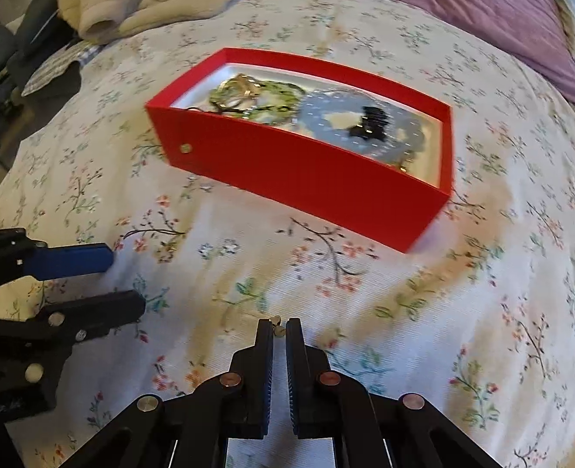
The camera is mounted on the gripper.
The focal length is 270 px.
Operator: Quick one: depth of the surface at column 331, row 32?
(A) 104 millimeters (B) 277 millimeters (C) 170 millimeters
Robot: (B) 277 millimeters
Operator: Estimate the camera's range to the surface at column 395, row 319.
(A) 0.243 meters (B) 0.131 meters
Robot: (B) 0.131 meters
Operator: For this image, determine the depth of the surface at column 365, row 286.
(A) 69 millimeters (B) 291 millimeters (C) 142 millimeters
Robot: (C) 142 millimeters
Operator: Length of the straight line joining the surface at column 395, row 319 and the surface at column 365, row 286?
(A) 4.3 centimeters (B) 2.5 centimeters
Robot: (B) 2.5 centimeters
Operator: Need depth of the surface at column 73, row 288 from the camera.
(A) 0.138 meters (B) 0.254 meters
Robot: (A) 0.138 meters
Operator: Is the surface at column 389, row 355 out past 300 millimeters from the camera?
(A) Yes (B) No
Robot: (B) No
